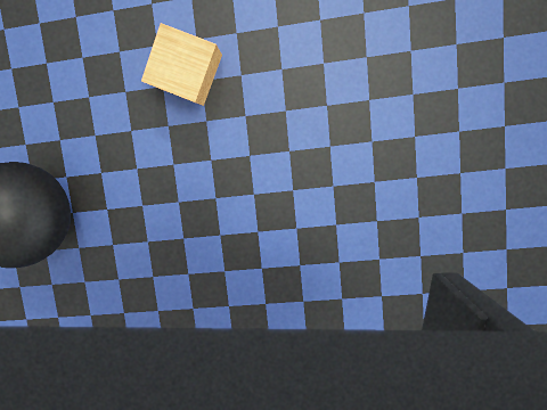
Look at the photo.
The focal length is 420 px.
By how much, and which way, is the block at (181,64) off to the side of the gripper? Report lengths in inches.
It's 0.6 in to the left.
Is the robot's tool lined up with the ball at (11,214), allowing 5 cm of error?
No
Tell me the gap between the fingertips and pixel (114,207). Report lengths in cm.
It's 16.5 cm.
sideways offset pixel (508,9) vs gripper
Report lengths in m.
Estimate: 0.150 m to the right.
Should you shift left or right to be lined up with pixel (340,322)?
I'd say right.
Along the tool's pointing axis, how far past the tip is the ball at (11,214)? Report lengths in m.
0.103 m in the pointing direction.
